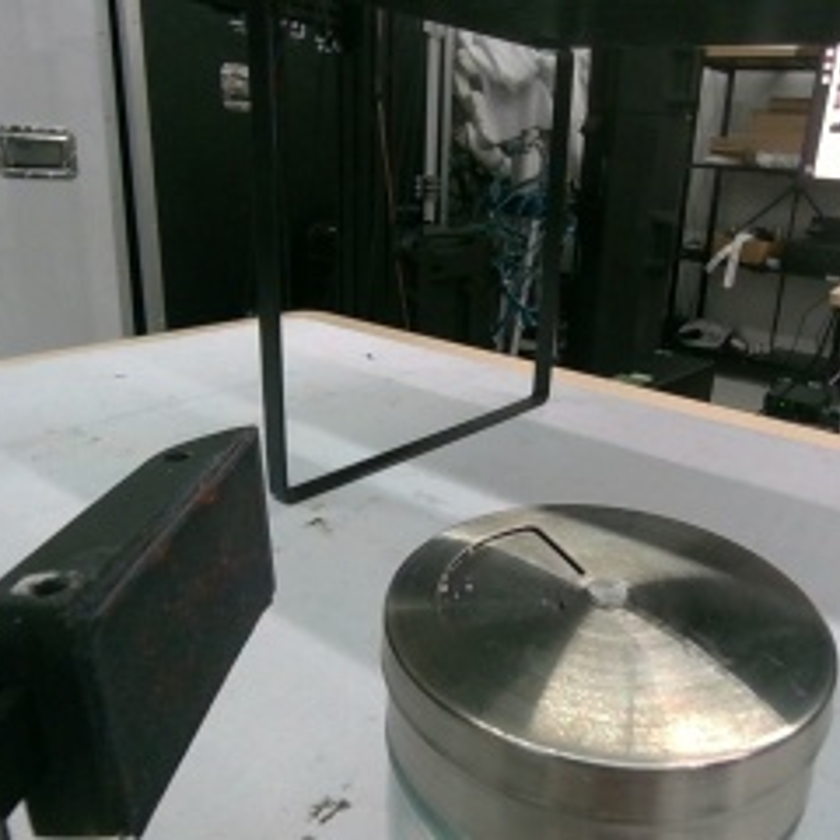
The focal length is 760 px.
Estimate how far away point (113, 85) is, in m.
1.71
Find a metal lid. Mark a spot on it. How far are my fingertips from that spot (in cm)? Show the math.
Where the fingertips would meet: pixel (581, 462), depth ≈ 11.2 cm
Metal lid: pixel (607, 649), depth ≈ 7.7 cm
Ahead = object depth − fingertip depth = 7.7 − 11.2 = -3.5 cm
Right of the fingertips ≈ 0.0 cm
Down from the fingertips ≈ 1.7 cm
Total distance = √(ahead² + right² + down²) = √((-3.5)² + 0.0² + 1.7²) = 3.9 cm
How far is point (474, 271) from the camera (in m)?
2.17
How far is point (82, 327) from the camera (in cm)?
177.9
